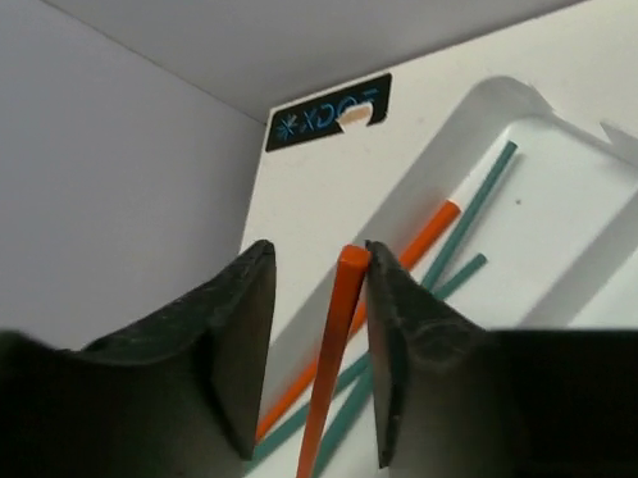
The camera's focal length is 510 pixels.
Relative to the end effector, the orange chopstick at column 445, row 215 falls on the right.
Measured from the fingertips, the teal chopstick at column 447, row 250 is 9 cm away.
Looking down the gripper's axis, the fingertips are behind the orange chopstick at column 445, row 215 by 6 cm.
